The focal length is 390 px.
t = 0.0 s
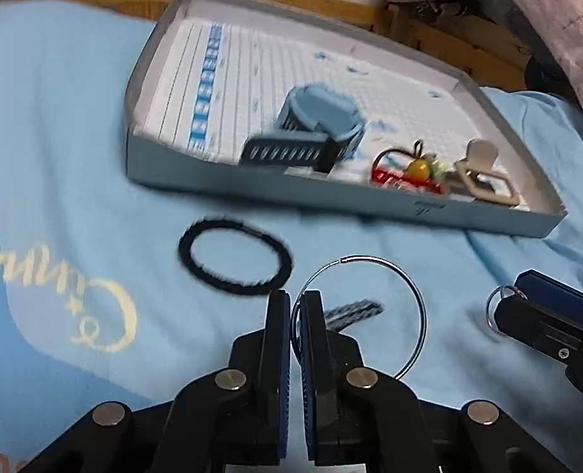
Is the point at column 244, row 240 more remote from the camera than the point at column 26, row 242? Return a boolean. True
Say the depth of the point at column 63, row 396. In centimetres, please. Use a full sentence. The distance from the camera to the point at column 63, row 396 is 12.0 centimetres.
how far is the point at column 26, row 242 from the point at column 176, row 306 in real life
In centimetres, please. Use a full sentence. The 3D distance between the point at column 176, row 306 and the point at column 26, row 242 comes to 7.9 centimetres.
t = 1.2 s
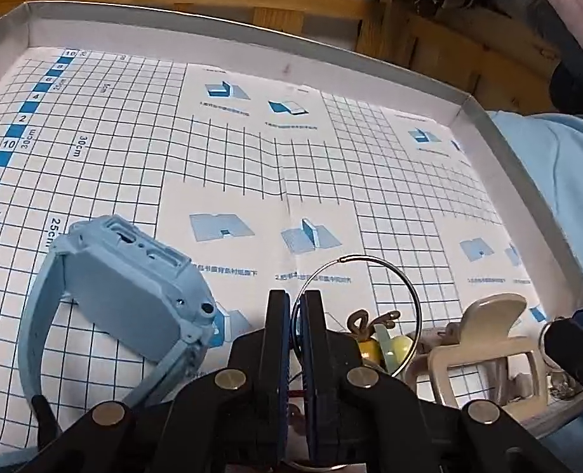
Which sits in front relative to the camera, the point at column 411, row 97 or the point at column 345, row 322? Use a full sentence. Of the point at column 345, row 322 and the point at column 411, row 97, the one nearer the lens is the point at column 345, row 322.
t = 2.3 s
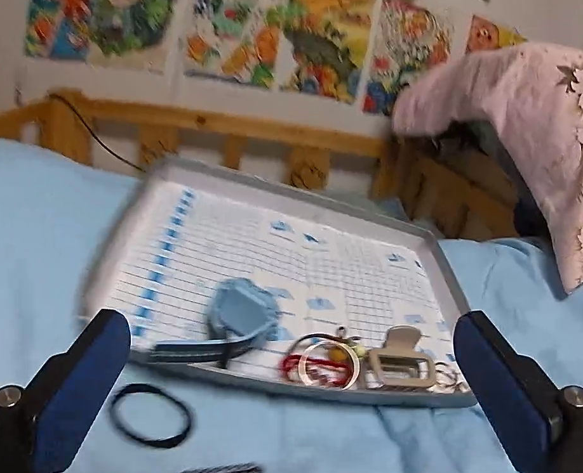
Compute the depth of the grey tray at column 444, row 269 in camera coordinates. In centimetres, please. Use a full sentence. In camera coordinates, the grey tray at column 444, row 269 has a depth of 43.9 centimetres.
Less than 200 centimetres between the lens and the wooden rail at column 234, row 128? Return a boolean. True
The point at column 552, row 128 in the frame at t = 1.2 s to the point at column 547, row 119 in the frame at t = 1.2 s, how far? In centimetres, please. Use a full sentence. The vector from the point at column 552, row 128 in the frame at t = 1.2 s to the point at column 547, row 119 in the frame at t = 1.2 s has a length of 5.1 centimetres.
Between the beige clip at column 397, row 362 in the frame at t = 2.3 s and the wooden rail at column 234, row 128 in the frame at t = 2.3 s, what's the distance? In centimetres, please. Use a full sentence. The beige clip at column 397, row 362 in the frame at t = 2.3 s and the wooden rail at column 234, row 128 in the frame at t = 2.3 s are 90.5 centimetres apart.
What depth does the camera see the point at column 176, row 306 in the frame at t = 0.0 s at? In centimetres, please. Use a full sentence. By my estimate, the point at column 176, row 306 in the frame at t = 0.0 s is 17.0 centimetres from the camera.
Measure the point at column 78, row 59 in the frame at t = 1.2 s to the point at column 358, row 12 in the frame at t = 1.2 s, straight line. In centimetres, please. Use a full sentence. The estimated distance from the point at column 358, row 12 in the frame at t = 1.2 s to the point at column 78, row 59 in the frame at t = 1.2 s is 82.9 centimetres.
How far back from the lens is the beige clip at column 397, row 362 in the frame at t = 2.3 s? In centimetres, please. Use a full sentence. From the lens, the beige clip at column 397, row 362 in the frame at t = 2.3 s is about 29.8 centimetres away.
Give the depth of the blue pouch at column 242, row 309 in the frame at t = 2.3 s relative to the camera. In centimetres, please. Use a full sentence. From where the picture was taken, the blue pouch at column 242, row 309 in the frame at t = 2.3 s is about 28.5 centimetres away.
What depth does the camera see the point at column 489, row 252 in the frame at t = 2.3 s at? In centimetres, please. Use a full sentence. Relative to the camera, the point at column 489, row 252 in the frame at t = 2.3 s sits at a depth of 50.3 centimetres.
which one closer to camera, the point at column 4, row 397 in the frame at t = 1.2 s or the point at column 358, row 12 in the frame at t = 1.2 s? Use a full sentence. In the comparison between the point at column 4, row 397 in the frame at t = 1.2 s and the point at column 358, row 12 in the frame at t = 1.2 s, the closer to the camera is the point at column 4, row 397 in the frame at t = 1.2 s.
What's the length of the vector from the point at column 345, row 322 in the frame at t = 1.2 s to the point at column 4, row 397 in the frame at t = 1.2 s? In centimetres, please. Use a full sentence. The actual distance between the point at column 345, row 322 in the frame at t = 1.2 s and the point at column 4, row 397 in the frame at t = 1.2 s is close to 13.2 centimetres.
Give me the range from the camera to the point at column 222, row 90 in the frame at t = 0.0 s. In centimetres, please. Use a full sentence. The camera's distance to the point at column 222, row 90 in the frame at t = 0.0 s comes out to 27.6 centimetres.
